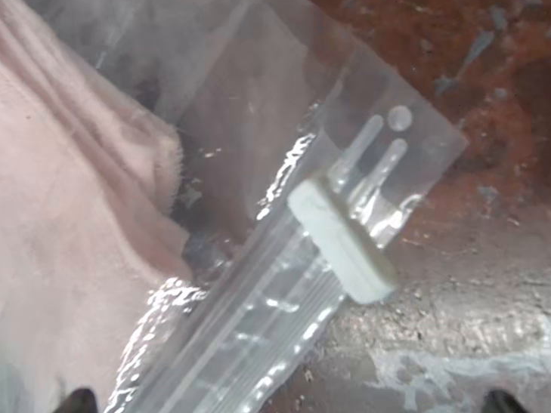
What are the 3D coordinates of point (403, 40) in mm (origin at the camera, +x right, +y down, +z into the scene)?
(35, -42, 131)

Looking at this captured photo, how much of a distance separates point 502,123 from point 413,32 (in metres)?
0.031

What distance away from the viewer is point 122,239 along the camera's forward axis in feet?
0.583

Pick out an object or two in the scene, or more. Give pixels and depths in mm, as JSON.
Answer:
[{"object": "white slider", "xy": [340, 241], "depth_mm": 125}]

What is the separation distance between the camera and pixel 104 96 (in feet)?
0.622

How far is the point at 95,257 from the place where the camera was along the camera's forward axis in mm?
192

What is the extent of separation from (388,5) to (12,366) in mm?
231

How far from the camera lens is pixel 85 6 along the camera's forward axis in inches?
7.67

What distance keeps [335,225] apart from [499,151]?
4.6 cm

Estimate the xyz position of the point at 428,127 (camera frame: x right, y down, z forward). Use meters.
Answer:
(0.042, -0.020, 0.136)

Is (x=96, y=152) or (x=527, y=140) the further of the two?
(x=96, y=152)

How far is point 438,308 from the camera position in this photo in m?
0.155

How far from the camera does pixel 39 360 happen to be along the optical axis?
235 millimetres

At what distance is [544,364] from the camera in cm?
14.3

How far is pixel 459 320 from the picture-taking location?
15.3cm

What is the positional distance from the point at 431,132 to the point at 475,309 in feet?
0.161
